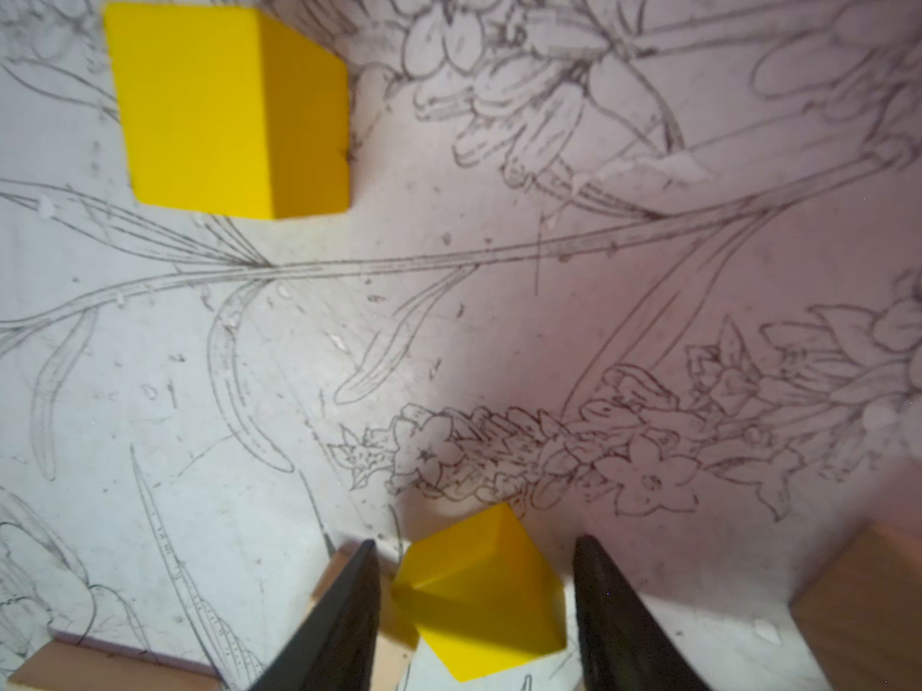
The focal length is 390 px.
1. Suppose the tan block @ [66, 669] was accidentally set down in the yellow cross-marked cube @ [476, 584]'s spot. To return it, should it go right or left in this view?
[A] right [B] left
[B] left
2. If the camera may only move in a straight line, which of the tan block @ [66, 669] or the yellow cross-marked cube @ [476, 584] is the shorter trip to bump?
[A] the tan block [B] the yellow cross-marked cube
[B] the yellow cross-marked cube
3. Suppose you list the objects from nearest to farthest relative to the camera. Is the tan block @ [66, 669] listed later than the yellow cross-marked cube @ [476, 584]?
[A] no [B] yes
[B] yes
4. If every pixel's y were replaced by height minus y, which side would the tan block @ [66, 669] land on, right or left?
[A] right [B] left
[B] left
